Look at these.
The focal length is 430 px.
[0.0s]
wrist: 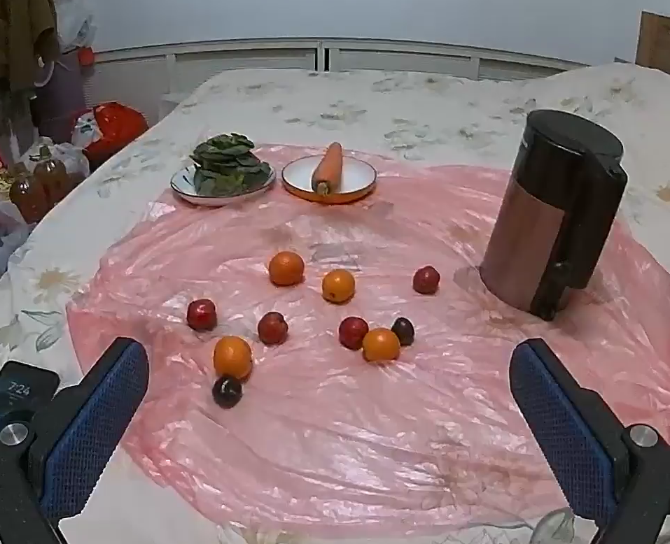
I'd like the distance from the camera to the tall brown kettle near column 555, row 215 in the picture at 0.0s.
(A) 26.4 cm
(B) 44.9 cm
(B)

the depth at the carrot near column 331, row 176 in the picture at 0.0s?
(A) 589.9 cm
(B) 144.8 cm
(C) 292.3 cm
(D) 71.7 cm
(D)

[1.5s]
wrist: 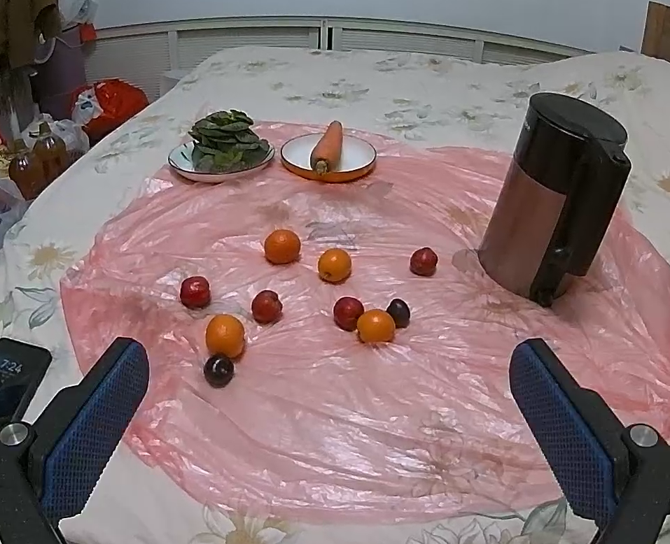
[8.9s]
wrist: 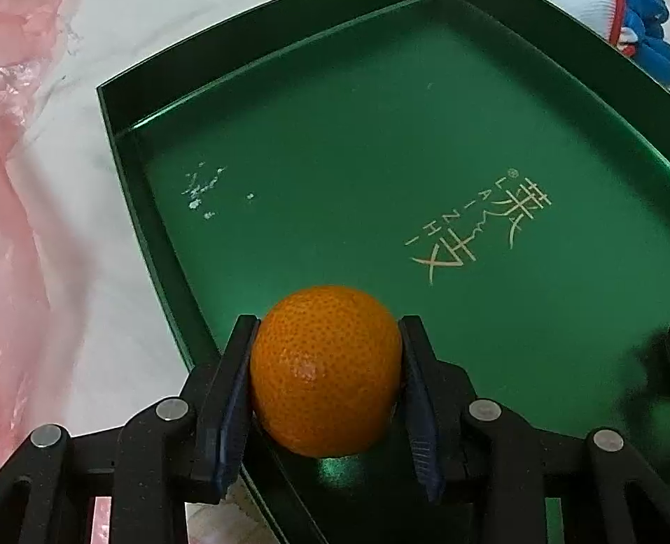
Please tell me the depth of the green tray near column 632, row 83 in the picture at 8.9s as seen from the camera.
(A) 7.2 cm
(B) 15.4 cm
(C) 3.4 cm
(B)

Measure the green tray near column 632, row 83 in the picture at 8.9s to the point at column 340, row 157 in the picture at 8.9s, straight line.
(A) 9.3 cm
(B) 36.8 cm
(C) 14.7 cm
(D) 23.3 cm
(C)

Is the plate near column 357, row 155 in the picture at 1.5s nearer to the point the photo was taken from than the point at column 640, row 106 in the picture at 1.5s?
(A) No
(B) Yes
(B)

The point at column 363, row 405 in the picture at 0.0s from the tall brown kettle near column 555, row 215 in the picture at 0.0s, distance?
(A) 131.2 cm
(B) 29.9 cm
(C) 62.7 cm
(B)

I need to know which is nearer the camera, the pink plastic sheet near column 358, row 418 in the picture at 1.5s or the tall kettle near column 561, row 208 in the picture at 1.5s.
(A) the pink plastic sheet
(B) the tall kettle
(A)

